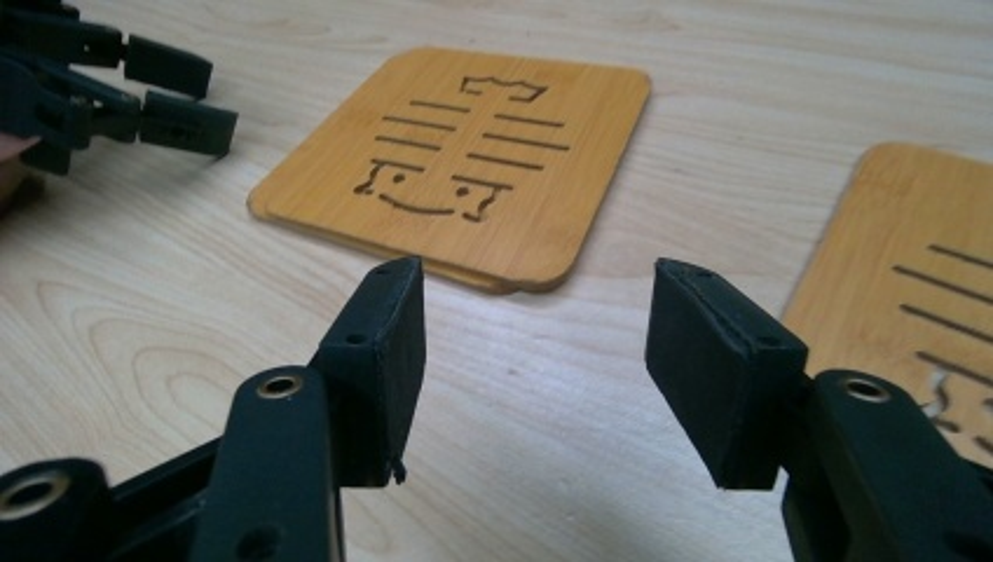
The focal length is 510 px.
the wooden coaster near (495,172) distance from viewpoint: 21.4 centimetres.
